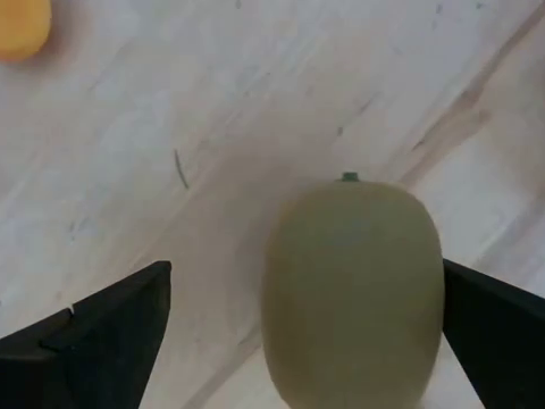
1. Estimate how far from the lens pixel (321,123) is. Use centimetres. Just the number.
12.8
2. Let me know whether pixel (441,122) is farther from the camera than 20 centimeters.
nope
3. Depth reading at pixel (385,152) in centimetres? Just the number.
13.2
